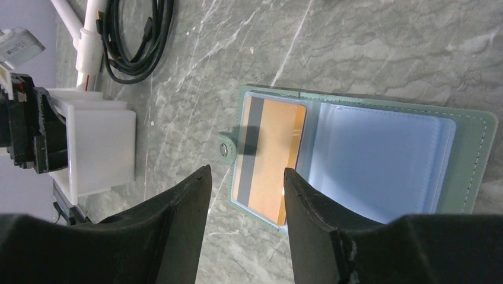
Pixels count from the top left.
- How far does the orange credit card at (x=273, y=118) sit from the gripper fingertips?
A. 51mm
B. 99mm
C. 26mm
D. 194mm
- A
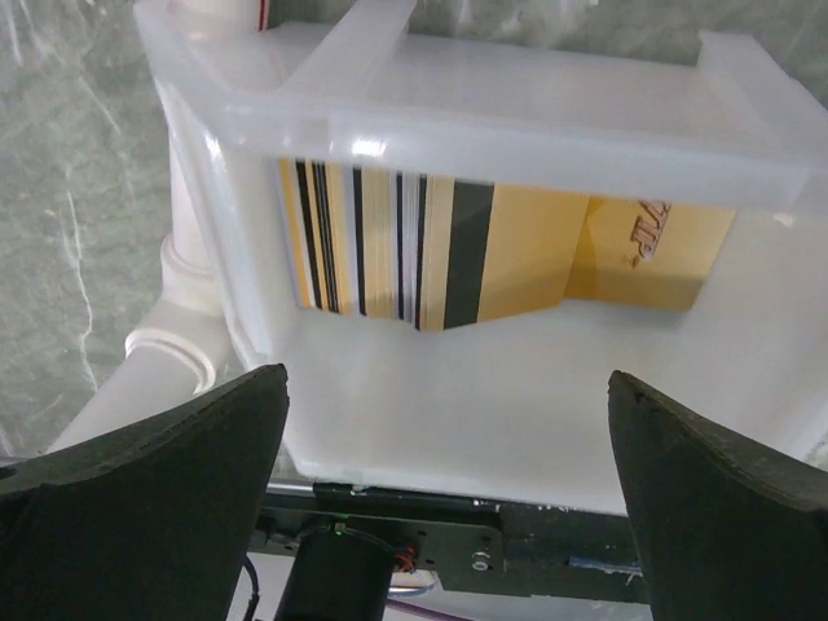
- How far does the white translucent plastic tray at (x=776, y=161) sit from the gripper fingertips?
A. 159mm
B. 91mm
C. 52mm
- B
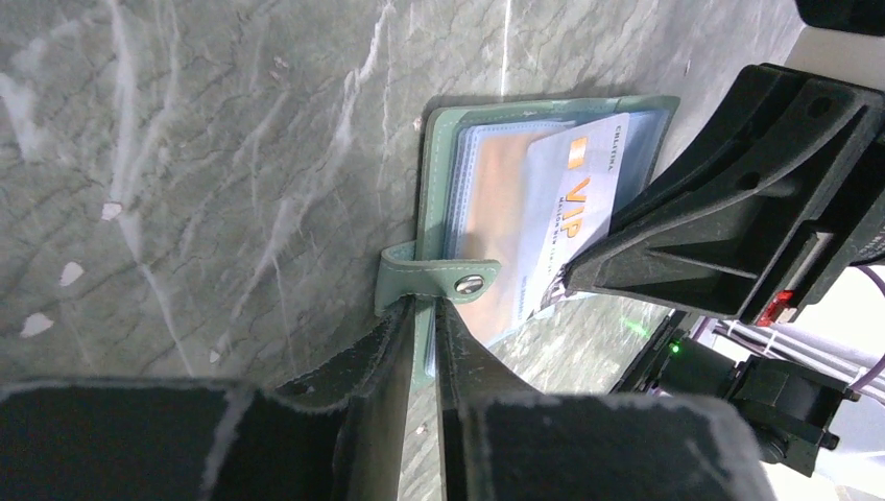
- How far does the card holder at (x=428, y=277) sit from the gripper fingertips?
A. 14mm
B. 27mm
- A
